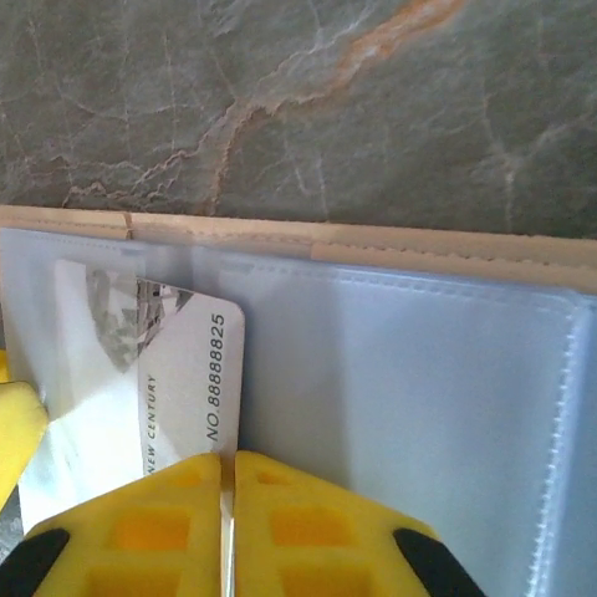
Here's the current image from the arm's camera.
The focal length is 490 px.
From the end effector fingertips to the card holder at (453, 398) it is 5 centimeters.
